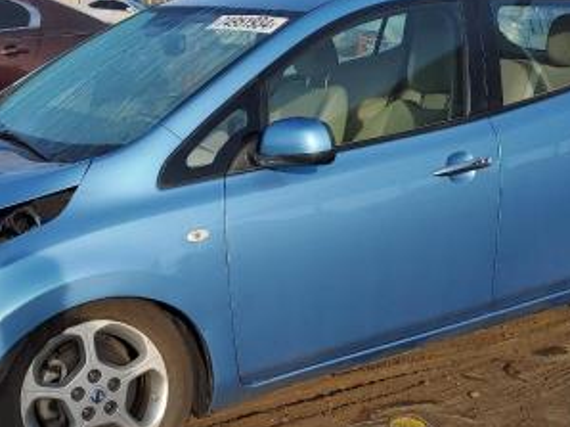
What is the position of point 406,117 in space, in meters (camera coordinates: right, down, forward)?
(0.47, -0.37, 3.81)

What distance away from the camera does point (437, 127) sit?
12.6 feet

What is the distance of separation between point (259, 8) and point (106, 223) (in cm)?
125

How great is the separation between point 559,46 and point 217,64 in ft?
5.46

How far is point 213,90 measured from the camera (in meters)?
3.40

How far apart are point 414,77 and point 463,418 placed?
140 centimetres

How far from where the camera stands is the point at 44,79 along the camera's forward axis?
14.2 feet

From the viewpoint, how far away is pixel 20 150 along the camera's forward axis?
357cm

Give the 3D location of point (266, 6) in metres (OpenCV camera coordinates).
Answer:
(-0.07, -0.82, 3.87)

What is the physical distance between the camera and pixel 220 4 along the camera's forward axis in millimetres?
4133

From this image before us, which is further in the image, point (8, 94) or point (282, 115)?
point (8, 94)

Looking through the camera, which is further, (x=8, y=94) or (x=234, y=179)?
(x=8, y=94)

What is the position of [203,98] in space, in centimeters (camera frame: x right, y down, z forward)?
(-29, -40, 338)

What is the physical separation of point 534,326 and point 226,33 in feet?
7.59

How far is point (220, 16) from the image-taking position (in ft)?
13.1

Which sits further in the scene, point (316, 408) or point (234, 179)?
point (316, 408)

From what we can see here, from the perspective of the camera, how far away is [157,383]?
330 centimetres

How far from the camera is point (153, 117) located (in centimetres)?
343

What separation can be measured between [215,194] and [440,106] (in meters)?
1.11

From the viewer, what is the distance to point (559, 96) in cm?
418

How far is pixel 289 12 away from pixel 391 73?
0.49 meters
